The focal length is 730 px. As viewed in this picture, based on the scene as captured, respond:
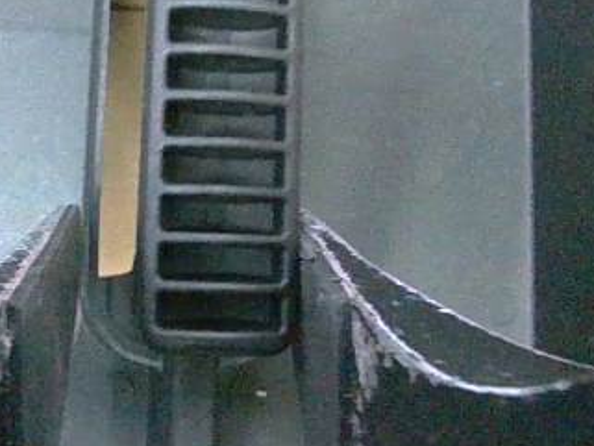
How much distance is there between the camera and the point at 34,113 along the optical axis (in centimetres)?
16.0

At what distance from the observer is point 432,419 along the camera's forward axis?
2.64 inches

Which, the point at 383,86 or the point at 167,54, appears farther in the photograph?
the point at 383,86

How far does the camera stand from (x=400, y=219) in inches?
7.31

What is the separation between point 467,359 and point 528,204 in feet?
0.407

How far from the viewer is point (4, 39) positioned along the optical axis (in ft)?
0.516

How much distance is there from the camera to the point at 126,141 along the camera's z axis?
149mm

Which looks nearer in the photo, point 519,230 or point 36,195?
point 36,195

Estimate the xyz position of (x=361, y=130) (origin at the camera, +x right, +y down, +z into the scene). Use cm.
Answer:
(1.6, -2.3, 18.3)

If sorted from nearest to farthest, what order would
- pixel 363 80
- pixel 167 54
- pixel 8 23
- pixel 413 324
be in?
pixel 413 324, pixel 167 54, pixel 8 23, pixel 363 80

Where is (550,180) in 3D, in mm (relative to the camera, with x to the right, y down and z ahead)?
(62, -11, 190)

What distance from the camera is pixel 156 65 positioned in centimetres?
11.6

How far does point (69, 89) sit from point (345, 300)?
94 mm

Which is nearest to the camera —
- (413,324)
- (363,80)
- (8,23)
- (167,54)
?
(413,324)

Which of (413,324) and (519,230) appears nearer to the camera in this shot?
(413,324)

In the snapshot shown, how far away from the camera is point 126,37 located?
15.1cm

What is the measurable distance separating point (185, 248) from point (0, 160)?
0.065 metres

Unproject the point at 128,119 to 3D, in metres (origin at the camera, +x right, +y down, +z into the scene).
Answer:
(-0.036, -0.022, 0.150)

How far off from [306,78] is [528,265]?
0.074m

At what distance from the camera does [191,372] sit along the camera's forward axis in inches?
5.61

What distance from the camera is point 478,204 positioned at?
19.2 cm

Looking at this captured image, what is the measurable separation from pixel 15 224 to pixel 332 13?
0.304ft

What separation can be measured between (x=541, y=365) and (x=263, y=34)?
72 millimetres
